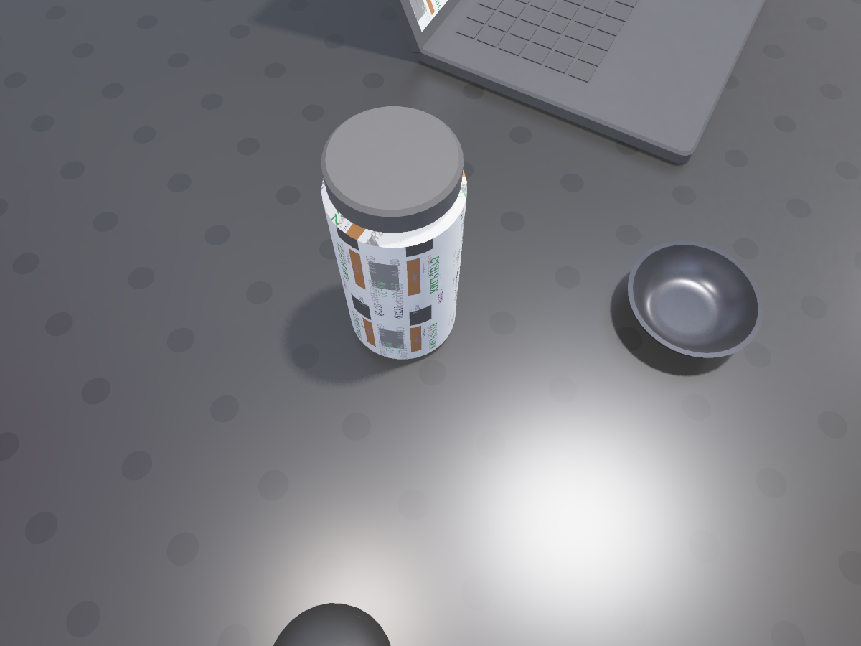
The jar at pixel <397, 226> — depth?
24.9 cm
What is the distance between the point at <340, 174> and the jar at pixel <397, 226>, measured point to point?
3.1 cm
Is distance camera to the point at <321, 17> smaller than 100 cm? True or false?
true
How far back from the lens is the point at <255, 214>?
41.8 cm
